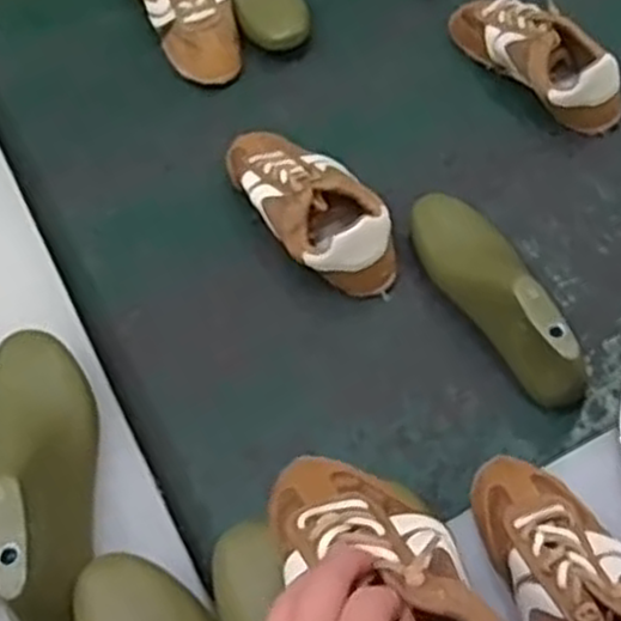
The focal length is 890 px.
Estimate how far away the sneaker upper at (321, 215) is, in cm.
81.5
